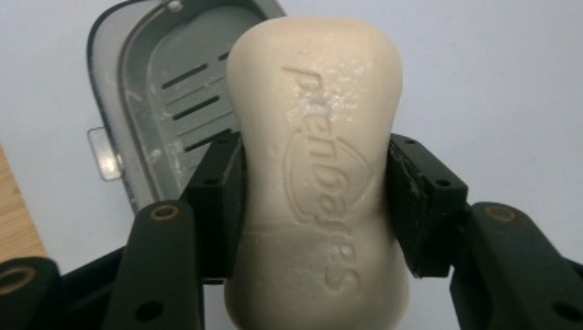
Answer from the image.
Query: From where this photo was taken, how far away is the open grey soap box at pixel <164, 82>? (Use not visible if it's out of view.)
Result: Roughly 156 millimetres
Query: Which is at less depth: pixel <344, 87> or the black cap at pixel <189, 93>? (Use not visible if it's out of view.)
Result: not visible
